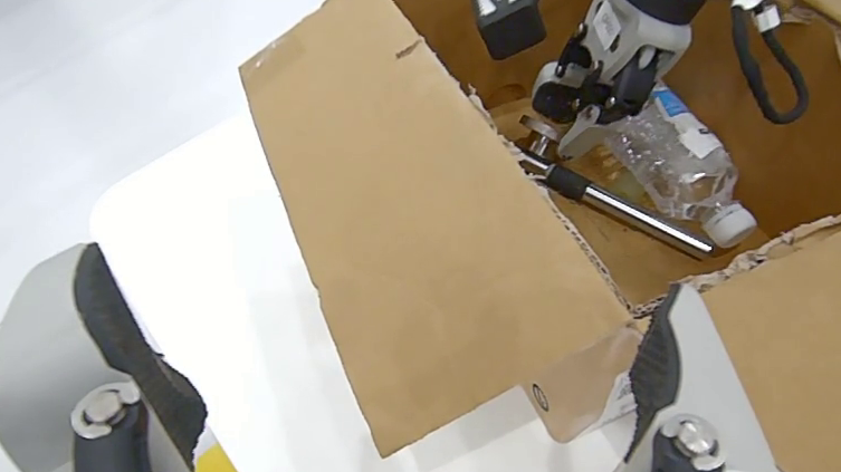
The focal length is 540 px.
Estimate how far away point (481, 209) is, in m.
0.25
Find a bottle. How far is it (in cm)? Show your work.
Location: (680, 164)
Edge pixels: (652, 202), (722, 144)
Apparent size = sqrt((722 - 652)^2 + (202 - 144)^2) = 91 px
True size ≈ 6.5 cm
Depth = focal length * true size / apparent size = 540 * 6.5 / 91 = 38.6 cm
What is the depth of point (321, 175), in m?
0.30
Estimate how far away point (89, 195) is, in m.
1.37
